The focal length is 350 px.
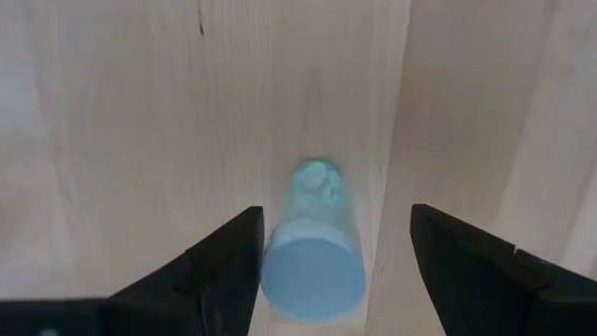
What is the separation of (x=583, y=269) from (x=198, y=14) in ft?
0.624

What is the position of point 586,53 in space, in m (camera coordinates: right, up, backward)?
(0.102, 0.040, -0.121)

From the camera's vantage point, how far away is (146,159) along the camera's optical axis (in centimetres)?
14.9

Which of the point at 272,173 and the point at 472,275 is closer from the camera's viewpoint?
the point at 472,275

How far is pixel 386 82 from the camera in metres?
0.130

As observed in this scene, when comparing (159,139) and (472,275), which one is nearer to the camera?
(472,275)

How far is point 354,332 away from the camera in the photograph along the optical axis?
0.171m

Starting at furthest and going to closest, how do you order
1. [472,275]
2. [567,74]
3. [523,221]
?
1. [523,221]
2. [567,74]
3. [472,275]

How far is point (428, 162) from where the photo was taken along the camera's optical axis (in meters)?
0.139

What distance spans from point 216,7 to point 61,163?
95 millimetres

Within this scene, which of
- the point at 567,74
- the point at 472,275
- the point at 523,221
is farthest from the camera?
the point at 523,221

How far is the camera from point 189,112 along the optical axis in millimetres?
140

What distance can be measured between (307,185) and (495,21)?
0.089 metres

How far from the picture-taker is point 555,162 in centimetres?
13.5

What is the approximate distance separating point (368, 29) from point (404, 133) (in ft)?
0.135

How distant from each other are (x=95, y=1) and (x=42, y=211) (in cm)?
9.7

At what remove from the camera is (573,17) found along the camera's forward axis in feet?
0.386

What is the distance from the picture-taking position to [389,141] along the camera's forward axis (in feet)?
0.452

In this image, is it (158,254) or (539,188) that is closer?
(539,188)

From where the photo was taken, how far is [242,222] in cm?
9.4

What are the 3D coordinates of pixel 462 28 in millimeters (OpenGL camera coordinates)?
(58, 49, -122)

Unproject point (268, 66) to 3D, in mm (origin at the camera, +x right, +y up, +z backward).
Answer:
(-11, 38, -132)

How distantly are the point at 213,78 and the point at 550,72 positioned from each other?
124 mm
